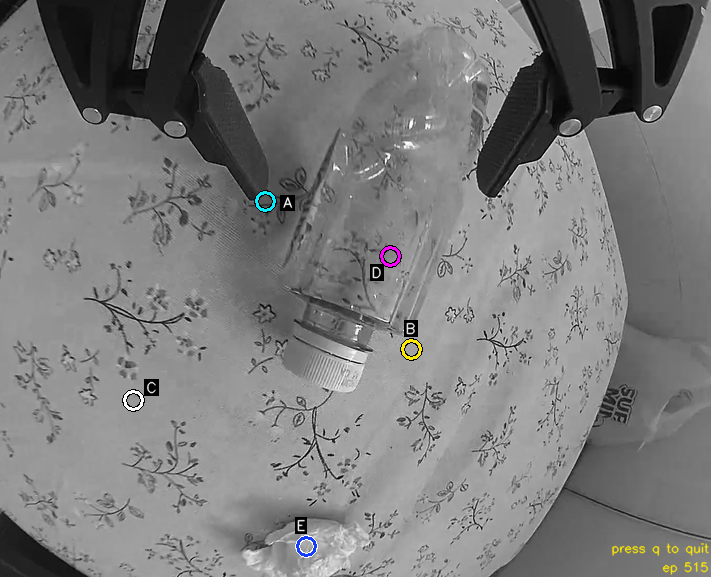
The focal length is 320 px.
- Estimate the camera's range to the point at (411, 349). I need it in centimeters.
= 17.4
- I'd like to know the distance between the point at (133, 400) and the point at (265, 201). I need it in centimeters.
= 11.5
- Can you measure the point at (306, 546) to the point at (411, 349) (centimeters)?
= 12.9
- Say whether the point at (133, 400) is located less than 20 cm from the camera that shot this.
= yes
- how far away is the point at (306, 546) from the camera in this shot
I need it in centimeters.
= 13.0
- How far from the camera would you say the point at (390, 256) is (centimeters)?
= 10.9
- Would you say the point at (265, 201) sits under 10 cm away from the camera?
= no
